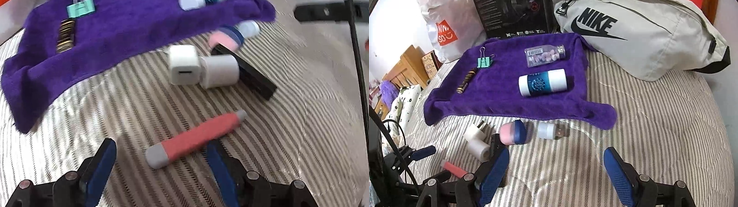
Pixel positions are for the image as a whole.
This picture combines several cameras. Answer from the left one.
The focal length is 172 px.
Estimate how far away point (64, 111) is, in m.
0.148
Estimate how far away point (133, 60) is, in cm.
18.1
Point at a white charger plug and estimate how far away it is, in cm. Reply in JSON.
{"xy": [184, 64], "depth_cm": 14.4}
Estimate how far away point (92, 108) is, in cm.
15.0
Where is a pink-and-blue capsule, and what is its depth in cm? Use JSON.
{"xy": [225, 37], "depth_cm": 17.5}
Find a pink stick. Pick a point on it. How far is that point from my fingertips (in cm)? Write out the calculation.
Where the fingertips would meet: at (161, 142), depth ≈ 13.1 cm
Pink stick: at (192, 141), depth ≈ 11.9 cm
Forward = object depth - fingertip depth = 11.9 - 13.1 = -1.2 cm
Right of the fingertips ≈ 2.2 cm
Down from the fingertips ≈ -0.3 cm
Distance = sqrt(forward^2 + right^2 + down^2) = sqrt((-1.2)^2 + 2.2^2 + (-0.3)^2) = 2.5 cm
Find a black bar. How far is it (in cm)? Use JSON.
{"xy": [251, 77], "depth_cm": 14.5}
